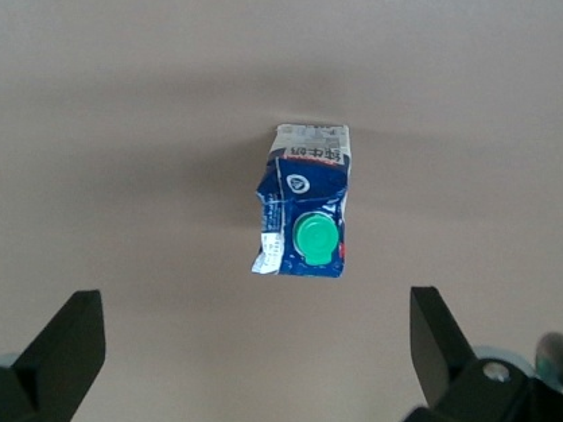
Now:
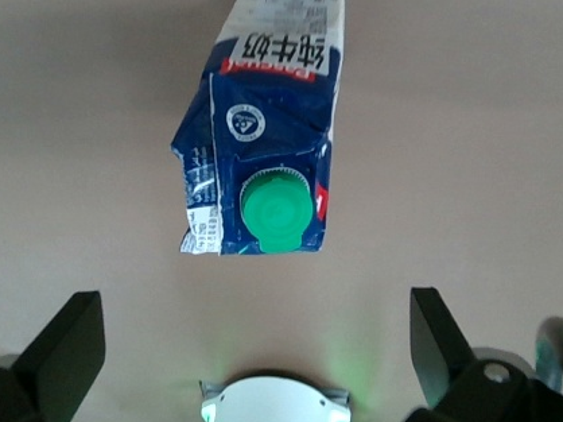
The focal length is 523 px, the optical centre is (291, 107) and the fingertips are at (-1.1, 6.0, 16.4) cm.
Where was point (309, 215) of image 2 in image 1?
[335, 240]
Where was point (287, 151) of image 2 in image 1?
[323, 198]
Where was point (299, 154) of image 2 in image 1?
[330, 202]
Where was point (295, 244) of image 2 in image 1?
[327, 259]
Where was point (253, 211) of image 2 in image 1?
[303, 234]
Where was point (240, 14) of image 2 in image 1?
[282, 140]
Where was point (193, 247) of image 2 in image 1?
[262, 264]
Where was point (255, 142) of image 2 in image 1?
[304, 193]
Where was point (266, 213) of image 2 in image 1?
[310, 237]
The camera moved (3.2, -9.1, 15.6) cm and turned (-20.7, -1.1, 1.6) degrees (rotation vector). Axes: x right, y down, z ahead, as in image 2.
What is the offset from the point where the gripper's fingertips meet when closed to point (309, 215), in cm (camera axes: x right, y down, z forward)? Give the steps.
Same point in image 1: (335, 240)
Lens distortion: small
Corrected for the turn = (335, 240) rotated by (20.7, 1.1, -1.6) degrees = (345, 47)
Disparity in y = 47 - 215 = -168 px
Pixels from centre = 47 - 107 = -60 px
Depth = (focal length * move down - pixels from centre * move ahead) / disparity = (523 * (-9.1) - (-60) * 15.6) / (-168) = (-4759.3 - (-936)) / (-168) = -3823.3 / (-168) = 22.8 cm
Right of the camera = (x - centre x) * depth / focal length = (309 - 291) * 22.8 / 523 = 0.8 cm
Down from the camera = (y - centre y) * depth / focal length = (215 - 107) * 22.8 / 523 = 4.7 cm
Offset = (right, down, depth) - fingertips = (0.8, 4.7, 22.8) - (-1.1, 6.0, 16.4) = (1.9, -1.3, 6.4) cm
Between the fingers? no
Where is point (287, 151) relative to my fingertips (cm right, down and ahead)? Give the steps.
Same point in image 1: (323, 198)
Lens distortion: small
Corrected for the turn = (323, 198) rotated by (20.7, 1.1, -1.6) degrees = (333, 6)
Disparity in y = 6 - 151 = -145 px
Pixels from centre = 6 - 107 = -101 px
Depth = (focal length * move down - pixels from centre * move ahead) / disparity = (523 * (-9.1) - (-101) * 15.6) / (-145) = (-4759.3 - (-1575.6)) / (-145) = -3183.7 / (-145) = 22.0 cm
Right of the camera = (x - centre x) * depth / focal length = (287 - 291) * 22.0 / 523 = -0.2 cm
Down from the camera = (y - centre y) * depth / focal length = (151 - 107) * 22.0 / 523 = 1.9 cm
Offset = (right, down, depth) - fingertips = (-0.2, 1.9, 22.0) - (-1.1, 6.0, 16.4) = (0.9, -4.1, 5.6) cm
Between the fingers? no
